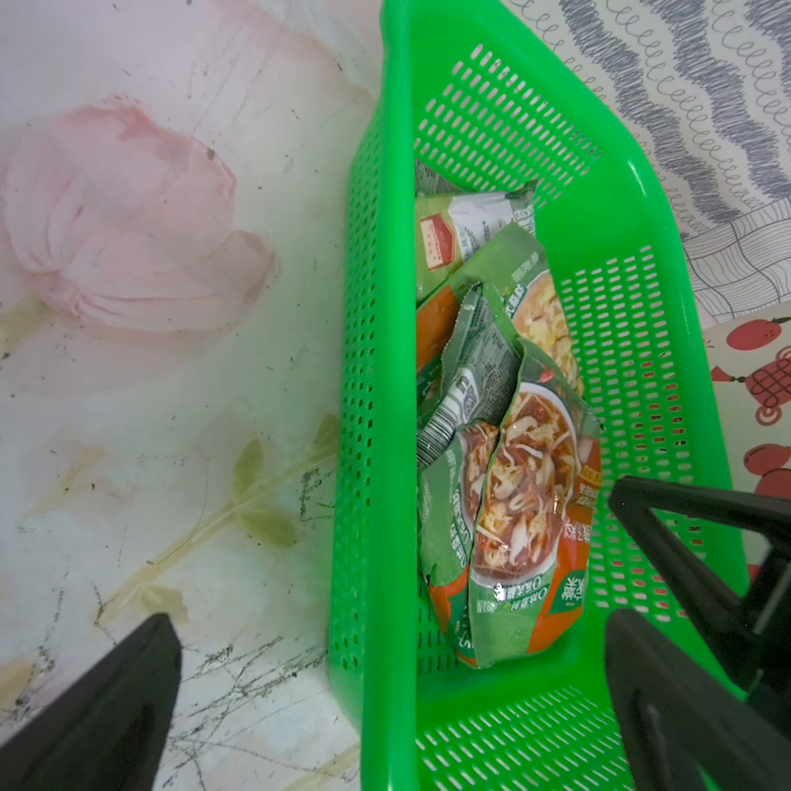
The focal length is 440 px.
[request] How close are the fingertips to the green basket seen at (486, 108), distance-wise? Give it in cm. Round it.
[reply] about 29 centimeters
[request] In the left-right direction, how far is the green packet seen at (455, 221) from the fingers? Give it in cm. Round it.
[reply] 3 centimeters right
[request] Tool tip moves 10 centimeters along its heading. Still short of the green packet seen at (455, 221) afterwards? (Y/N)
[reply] Y
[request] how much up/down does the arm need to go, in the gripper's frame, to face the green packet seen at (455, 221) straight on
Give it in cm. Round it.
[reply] 5 centimeters up
